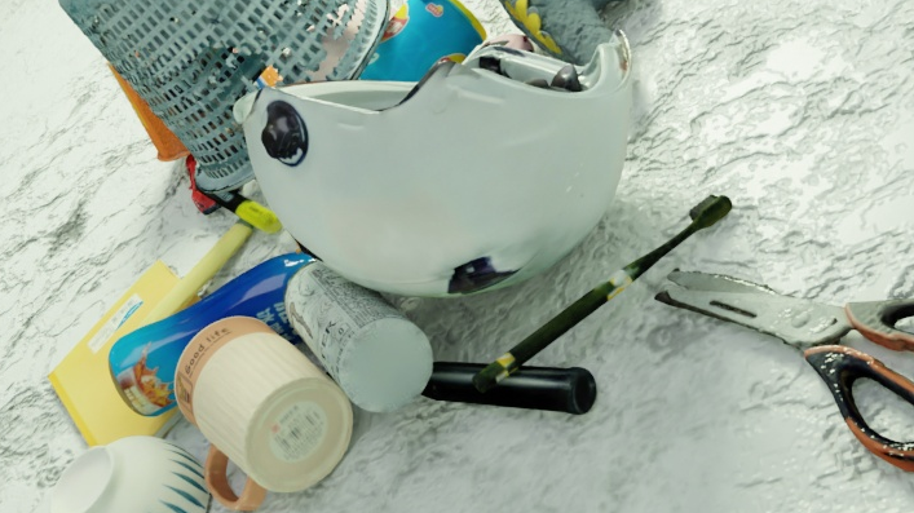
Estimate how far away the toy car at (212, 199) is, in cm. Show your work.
Endpoints: (184, 160), (243, 200)
Real span ≈ 6.7 cm
Span in pixels = √((243 − 184)² + (200 − 160)²) = 71 px
Focal length ≈ 1190 px
Distance from the camera = focal length × real span / span in pixels = 1190 × 6.7 / 71 = 112.3 cm
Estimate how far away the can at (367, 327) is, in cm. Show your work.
Endpoints: (304, 266), (414, 399)
Real span ≈ 11.0 cm
Span in pixels = √((414 − 304)² + (399 − 266)²) = 173 px
Distance from the camera = focal length × real span / span in pixels = 1190 × 11.0 / 173 = 75.7 cm
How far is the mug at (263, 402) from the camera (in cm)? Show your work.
Endpoints: (228, 317), (298, 491)
Real span ≈ 12.2 cm
Span in pixels = √((298 − 228)² + (491 − 317)²) = 188 px
Distance from the camera = focal length × real span / span in pixels = 1190 × 12.2 / 188 = 77.2 cm
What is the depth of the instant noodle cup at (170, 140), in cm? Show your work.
Endpoints: (113, 76), (280, 77)
Real span ≈ 16.2 cm
Span in pixels = √((280 − 113)² + (77 − 76)²) = 167 px
Distance from the camera = focal length × real span / span in pixels = 1190 × 16.2 / 167 = 115.4 cm
